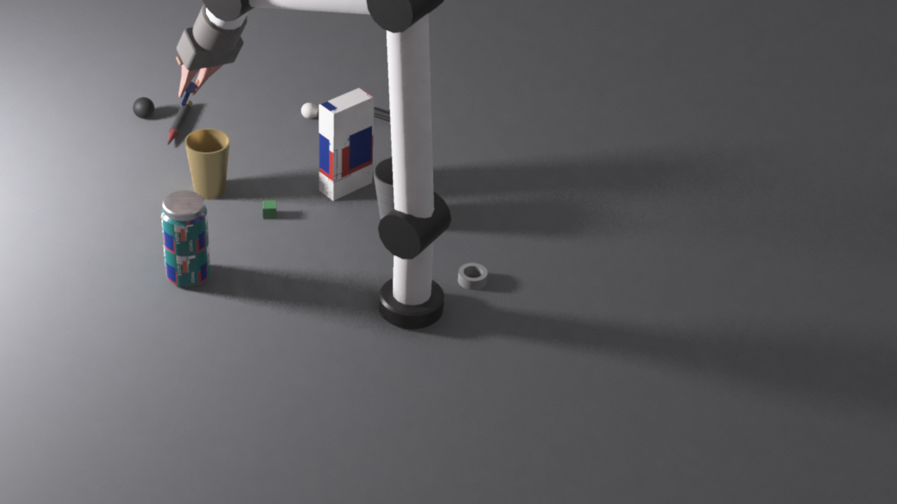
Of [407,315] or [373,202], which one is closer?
[407,315]

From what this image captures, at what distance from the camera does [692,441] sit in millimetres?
2509

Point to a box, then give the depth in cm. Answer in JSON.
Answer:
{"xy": [346, 143], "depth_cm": 289.1}

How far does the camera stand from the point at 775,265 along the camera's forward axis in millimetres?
2856

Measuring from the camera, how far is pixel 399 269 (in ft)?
8.66

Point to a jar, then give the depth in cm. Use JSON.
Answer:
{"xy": [186, 239], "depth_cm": 266.8}

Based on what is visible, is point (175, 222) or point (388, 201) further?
point (388, 201)

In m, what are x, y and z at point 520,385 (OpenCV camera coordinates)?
(0.110, 0.205, 2.589)

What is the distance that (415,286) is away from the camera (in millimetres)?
2651

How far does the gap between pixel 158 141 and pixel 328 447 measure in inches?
33.44

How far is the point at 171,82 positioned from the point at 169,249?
62.1cm

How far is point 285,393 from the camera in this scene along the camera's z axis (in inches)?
100.42

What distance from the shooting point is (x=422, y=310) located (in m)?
2.67

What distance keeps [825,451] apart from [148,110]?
137.6cm

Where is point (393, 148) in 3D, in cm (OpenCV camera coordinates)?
(-8.2, -15.5, 251.7)

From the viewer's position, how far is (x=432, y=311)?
2670mm

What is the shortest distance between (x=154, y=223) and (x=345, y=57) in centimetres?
63.9

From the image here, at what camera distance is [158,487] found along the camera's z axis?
238.5 cm

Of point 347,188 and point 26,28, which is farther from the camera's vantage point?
point 26,28
